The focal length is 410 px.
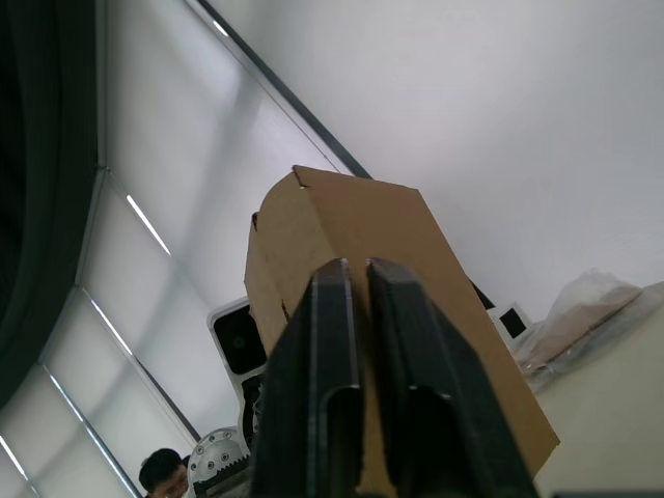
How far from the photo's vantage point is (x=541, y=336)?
55.8 centimetres

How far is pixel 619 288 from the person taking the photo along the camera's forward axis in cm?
54.0

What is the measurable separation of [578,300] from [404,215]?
1.754 feet

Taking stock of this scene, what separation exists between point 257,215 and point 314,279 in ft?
0.200

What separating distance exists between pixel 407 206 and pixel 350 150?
92.3 centimetres

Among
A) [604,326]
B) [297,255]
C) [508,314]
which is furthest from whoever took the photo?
[508,314]

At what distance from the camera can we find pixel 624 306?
505mm

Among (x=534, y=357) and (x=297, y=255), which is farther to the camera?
(x=534, y=357)

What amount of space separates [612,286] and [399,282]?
62.7 centimetres

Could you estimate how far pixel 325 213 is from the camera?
117 millimetres

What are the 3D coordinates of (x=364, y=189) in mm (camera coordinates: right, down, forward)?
(11, -20, 143)

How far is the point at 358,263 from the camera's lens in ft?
0.359

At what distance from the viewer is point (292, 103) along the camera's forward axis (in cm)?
112.5

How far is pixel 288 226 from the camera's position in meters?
0.121

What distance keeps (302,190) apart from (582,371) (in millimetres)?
515

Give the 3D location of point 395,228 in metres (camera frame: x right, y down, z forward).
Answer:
(0.022, -0.006, 0.138)

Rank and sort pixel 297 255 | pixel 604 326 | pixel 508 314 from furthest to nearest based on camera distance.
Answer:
pixel 508 314 > pixel 604 326 > pixel 297 255

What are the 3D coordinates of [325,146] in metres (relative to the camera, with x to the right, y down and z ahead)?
(-0.019, -0.270, 1.097)

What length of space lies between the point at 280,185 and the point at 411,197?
0.064 m

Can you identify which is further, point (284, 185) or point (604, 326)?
point (604, 326)

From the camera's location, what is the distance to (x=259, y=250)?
0.136 metres

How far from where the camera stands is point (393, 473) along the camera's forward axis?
70 mm

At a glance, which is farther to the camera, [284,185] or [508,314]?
[508,314]
